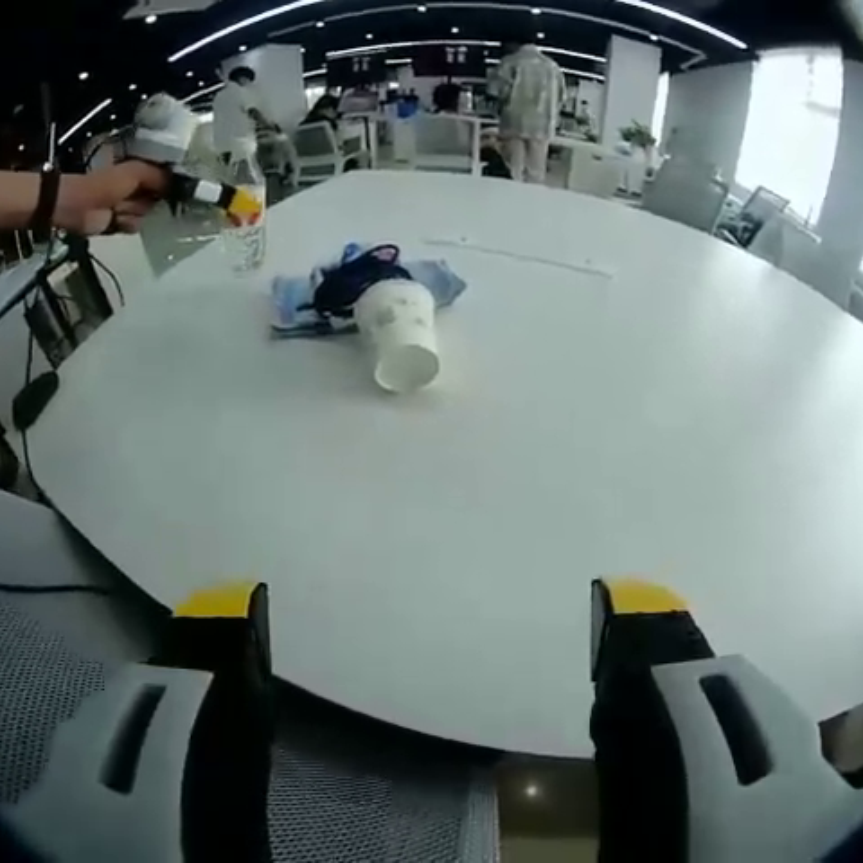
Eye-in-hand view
Is it wrong to say that the bottle at pixel (243, 234) sits right of the white paper cup from the camera's point of view?
Answer: Yes
Suppose the white paper cup was accidentally set down in the bottle at pixel (243, 234)'s spot. To return it, should it go right or left in this view?
Answer: Right
If arms enter from the left and right edges of the photo and the nearer arm always does the grasp, should the left arm take the blue cloth at pixel (295, 322)?
Answer: Yes
